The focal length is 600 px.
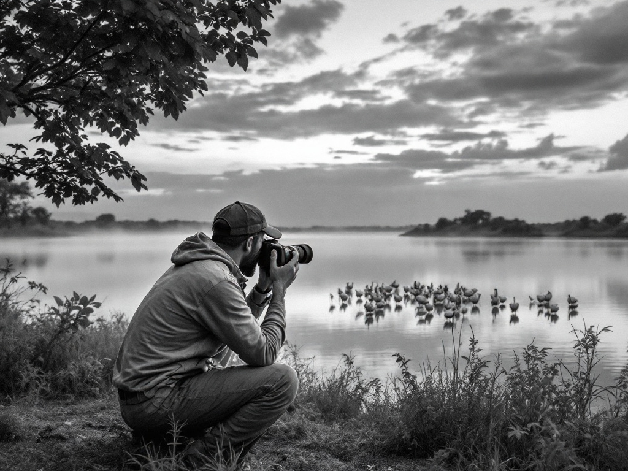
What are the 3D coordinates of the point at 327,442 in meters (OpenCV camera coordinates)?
(0.09, 1.42, 4.14)

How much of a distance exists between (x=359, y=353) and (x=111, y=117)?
5012mm

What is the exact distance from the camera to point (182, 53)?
13.8ft

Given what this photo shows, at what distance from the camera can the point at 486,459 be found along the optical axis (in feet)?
11.2

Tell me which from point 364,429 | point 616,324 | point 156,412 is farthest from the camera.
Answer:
point 616,324

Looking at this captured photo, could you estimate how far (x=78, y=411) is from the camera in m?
4.79

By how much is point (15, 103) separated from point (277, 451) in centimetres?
318

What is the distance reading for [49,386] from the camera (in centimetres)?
519

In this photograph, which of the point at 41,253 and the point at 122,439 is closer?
the point at 122,439

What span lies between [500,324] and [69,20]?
10062 mm

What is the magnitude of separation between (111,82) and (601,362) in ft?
22.8

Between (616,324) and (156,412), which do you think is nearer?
(156,412)

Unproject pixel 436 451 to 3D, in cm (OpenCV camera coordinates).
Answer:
(77, 136, 377)

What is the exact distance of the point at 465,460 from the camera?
3.41m

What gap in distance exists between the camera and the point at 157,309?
10.3 ft

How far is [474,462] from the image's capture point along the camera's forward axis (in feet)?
10.8

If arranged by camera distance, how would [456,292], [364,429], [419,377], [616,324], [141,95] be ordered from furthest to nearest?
[456,292] → [616,324] → [419,377] → [141,95] → [364,429]

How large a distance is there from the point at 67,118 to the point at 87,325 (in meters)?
1.92

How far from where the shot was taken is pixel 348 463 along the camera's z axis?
12.3ft

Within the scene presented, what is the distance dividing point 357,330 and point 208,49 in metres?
7.86

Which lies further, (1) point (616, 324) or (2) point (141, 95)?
(1) point (616, 324)

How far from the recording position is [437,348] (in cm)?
938

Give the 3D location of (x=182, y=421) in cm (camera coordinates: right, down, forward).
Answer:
(-70, 100, 328)
